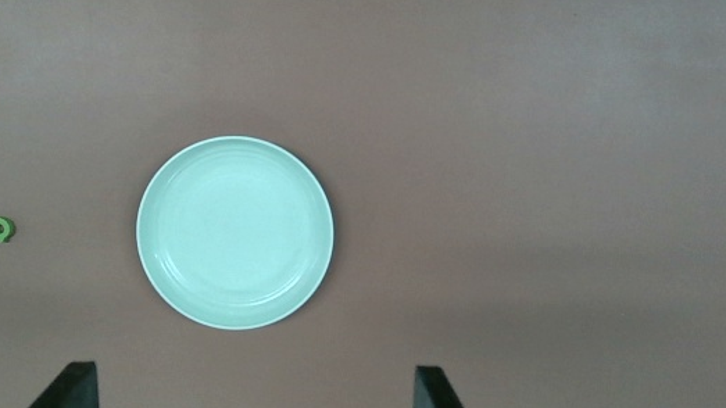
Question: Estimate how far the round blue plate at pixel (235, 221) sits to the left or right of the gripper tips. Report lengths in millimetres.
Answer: 49 millimetres left.

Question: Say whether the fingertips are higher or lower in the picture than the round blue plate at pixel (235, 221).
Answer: Lower.

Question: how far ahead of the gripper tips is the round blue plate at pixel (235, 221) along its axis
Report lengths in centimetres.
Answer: 39.6 centimetres.

